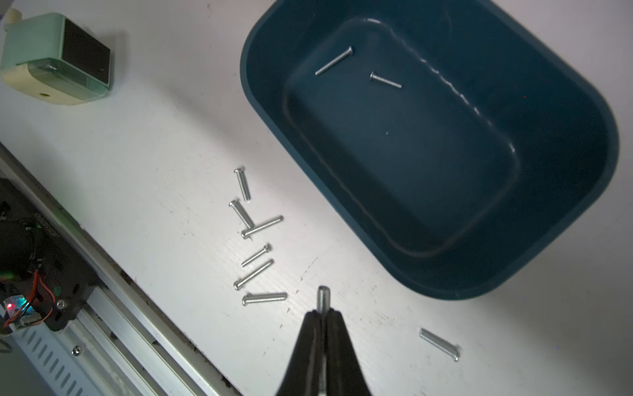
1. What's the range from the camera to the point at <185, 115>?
10 inches
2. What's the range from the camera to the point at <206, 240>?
9 inches
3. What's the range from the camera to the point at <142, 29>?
11 inches
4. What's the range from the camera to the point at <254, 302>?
9 inches
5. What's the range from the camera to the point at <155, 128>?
10 inches
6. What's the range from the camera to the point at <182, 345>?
9 inches
